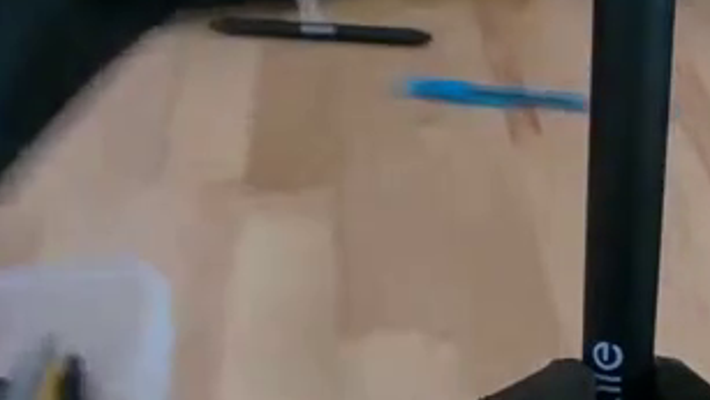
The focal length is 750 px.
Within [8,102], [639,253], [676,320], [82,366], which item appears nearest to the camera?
[639,253]

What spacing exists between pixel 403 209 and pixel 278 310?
0.261ft

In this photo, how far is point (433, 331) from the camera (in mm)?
312

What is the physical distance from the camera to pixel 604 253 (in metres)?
0.089

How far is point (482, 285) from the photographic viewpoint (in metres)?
0.327

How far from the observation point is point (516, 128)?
40.4 cm

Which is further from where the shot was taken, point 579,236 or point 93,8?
point 579,236

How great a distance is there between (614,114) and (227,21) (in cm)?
45.5

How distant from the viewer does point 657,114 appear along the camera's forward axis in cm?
8.5

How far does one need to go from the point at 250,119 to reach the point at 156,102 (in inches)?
2.39

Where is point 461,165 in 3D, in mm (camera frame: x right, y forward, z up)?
(56, 388, 18)

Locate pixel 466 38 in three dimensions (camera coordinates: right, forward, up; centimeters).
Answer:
(7.1, 47.8, 10.2)

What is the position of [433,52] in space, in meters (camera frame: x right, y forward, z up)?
(0.050, 0.469, 0.090)

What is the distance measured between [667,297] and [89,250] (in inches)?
10.53

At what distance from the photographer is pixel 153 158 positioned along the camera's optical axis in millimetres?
429

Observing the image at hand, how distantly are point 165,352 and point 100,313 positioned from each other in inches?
1.53

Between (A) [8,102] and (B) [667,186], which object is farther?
(B) [667,186]

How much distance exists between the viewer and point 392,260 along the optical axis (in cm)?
34.7

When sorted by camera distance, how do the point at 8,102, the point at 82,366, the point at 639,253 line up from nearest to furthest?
the point at 639,253 → the point at 8,102 → the point at 82,366

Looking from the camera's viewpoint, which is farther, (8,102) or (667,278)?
(667,278)

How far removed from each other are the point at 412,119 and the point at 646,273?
339mm

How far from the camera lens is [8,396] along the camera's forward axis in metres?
0.311

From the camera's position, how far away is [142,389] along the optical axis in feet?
0.977
